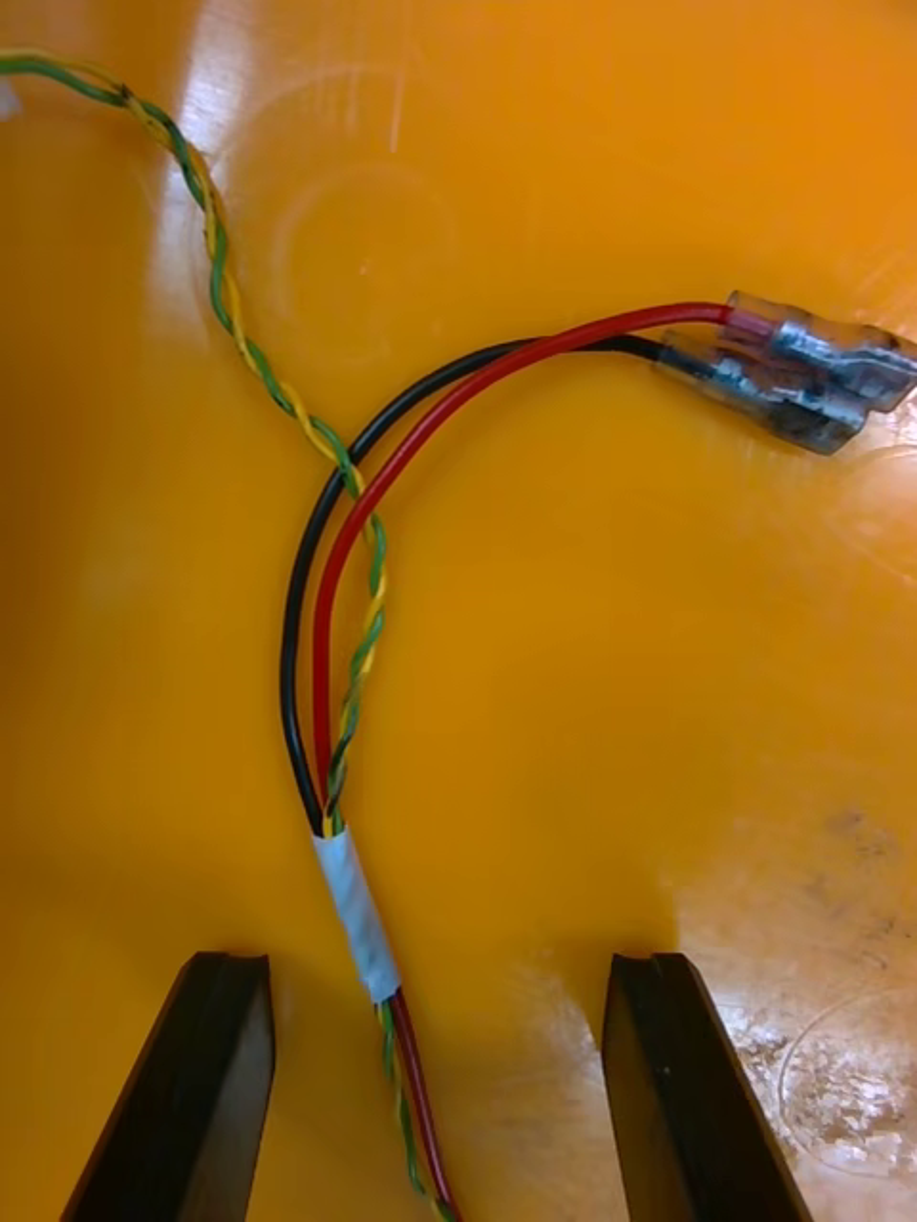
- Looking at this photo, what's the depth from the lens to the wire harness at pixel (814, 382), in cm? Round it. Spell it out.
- Eight centimetres.
